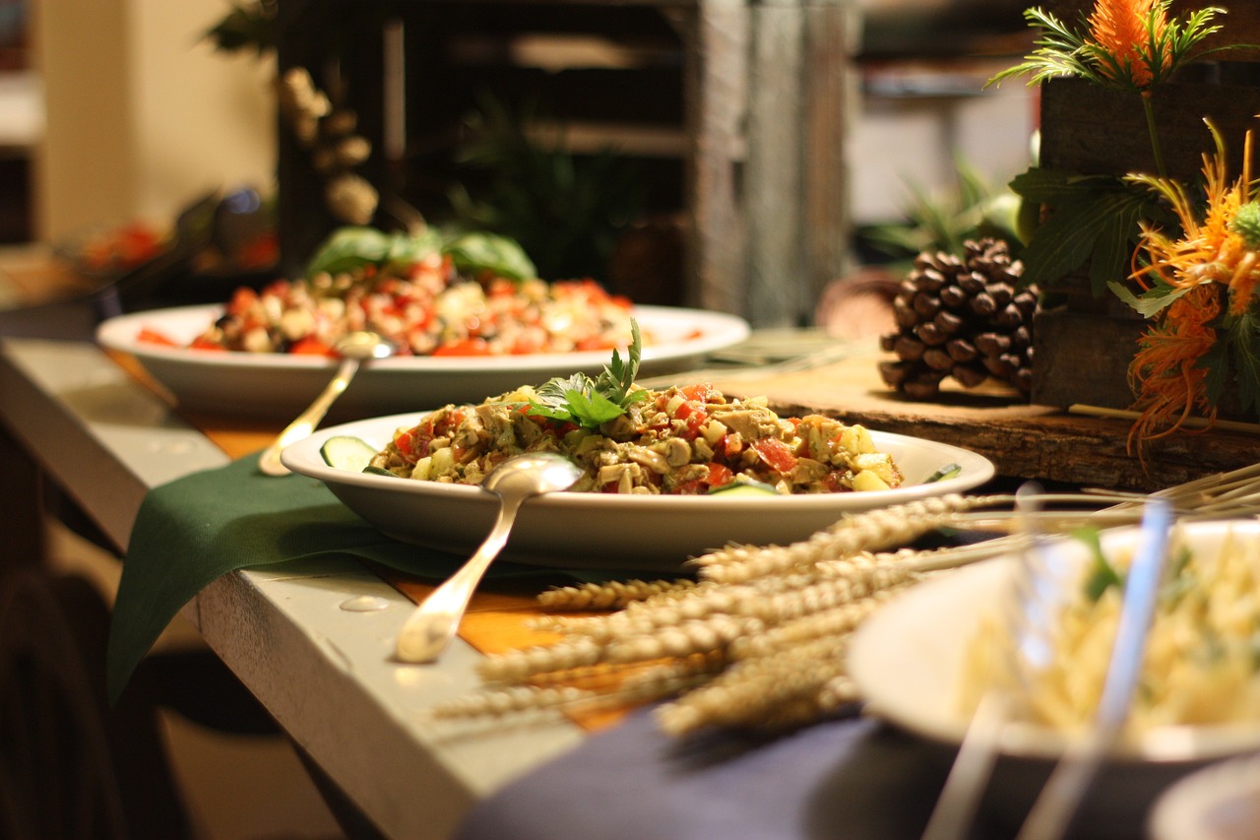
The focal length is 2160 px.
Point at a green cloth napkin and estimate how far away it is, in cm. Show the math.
Position in the image: (242, 538)
Edge pixels: (125, 567), (612, 575)
Size in the image = √((612 - 125)² + (575 - 567)²) = 487 px
Actual size ≈ 26.0 cm
Distance from the camera = focal length · actual size / size in the image = 2160 · 26.0 / 487 = 115.3 cm
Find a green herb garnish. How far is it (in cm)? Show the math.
Position in the image: (417, 250)
Edge pixels: (319, 250), (528, 257)
Size in the image = √((528 - 319)² + (257 - 250)²) = 209 px
Actual size ≈ 15.9 cm
Distance from the camera = focal length · actual size / size in the image = 2160 · 15.9 / 209 = 164.3 cm
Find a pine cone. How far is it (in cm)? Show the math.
Position in the image: (962, 322)
Edge pixels: (892, 387), (1022, 264)
Size in the image = √((1022 - 892)² + (387 - 264)²) = 179 px
Actual size ≈ 10.9 cm
Distance from the camera = focal length · actual size / size in the image = 2160 · 10.9 / 179 = 131.5 cm
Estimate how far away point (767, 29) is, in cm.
183.5
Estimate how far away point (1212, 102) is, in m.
1.149
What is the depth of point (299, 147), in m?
1.985
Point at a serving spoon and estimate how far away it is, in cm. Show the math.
Position in the image: (468, 575)
Edge pixels: (405, 661), (551, 454)
Size in the image = √((551 - 405)² + (661 - 454)²) = 253 px
Actual size ≈ 11.4 cm
Distance from the camera = focal length · actual size / size in the image = 2160 · 11.4 / 253 = 97.3 cm
